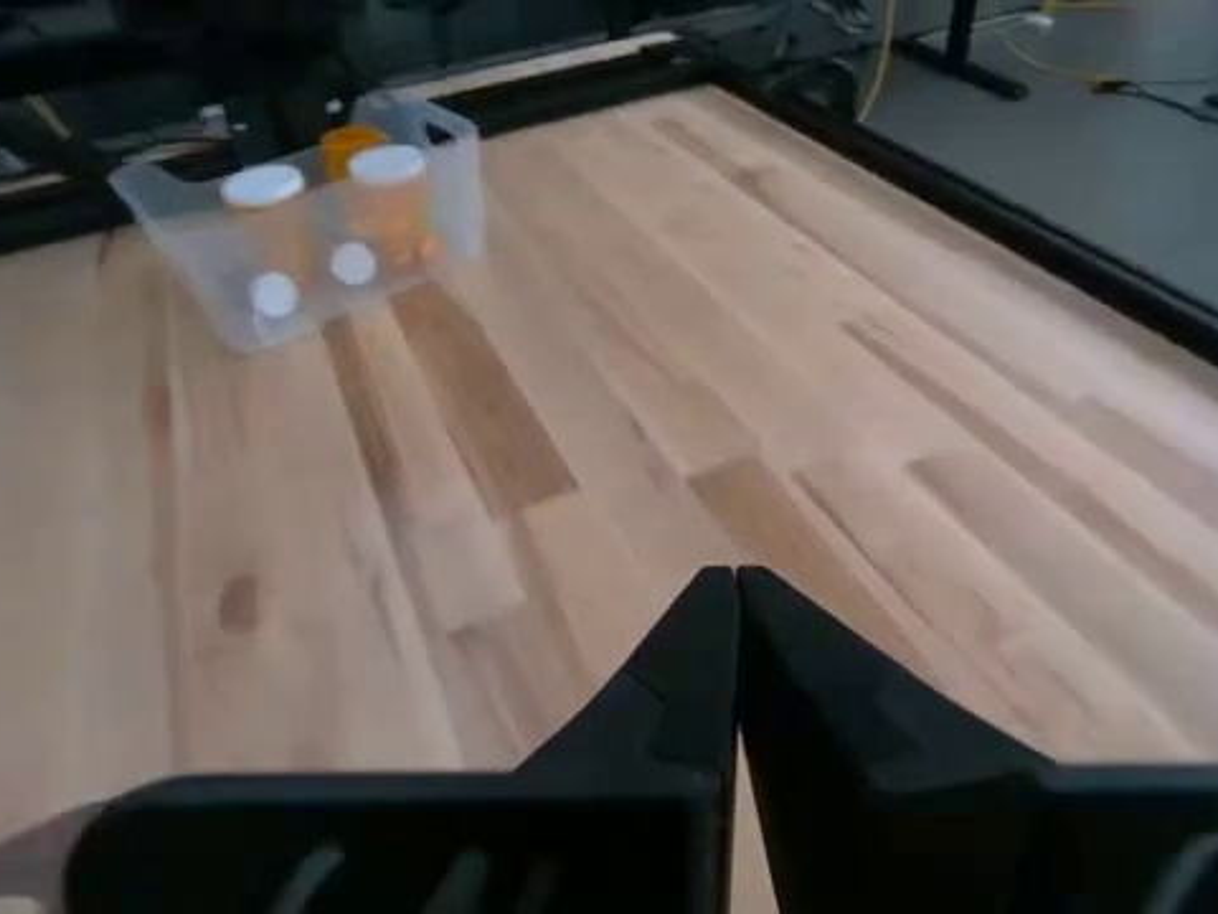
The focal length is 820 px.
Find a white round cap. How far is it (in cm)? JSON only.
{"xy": [262, 186], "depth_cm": 48.9}
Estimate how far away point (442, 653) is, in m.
0.320
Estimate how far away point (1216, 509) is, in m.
0.351
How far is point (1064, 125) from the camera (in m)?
2.799
